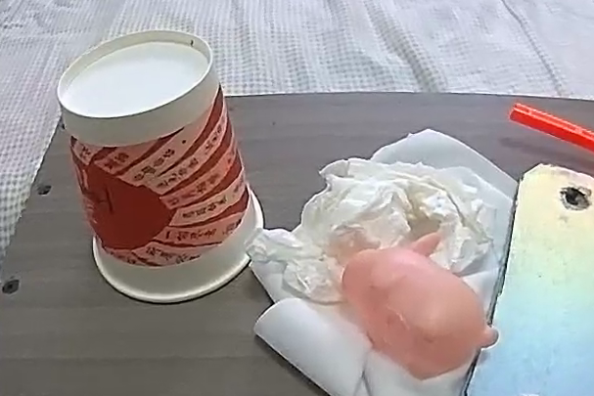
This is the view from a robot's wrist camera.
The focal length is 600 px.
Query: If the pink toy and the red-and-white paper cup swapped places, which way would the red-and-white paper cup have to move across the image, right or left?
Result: Right.
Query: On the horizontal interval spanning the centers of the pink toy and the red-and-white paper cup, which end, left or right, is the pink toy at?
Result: Right.
